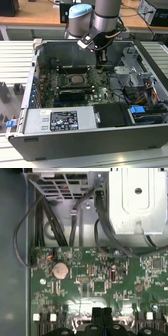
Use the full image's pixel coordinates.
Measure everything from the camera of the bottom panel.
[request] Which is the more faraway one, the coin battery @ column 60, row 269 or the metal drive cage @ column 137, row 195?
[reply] coin battery
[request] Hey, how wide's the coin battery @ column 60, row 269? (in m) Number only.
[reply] 0.020
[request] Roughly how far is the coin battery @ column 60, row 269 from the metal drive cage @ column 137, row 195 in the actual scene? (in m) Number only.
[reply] 0.129
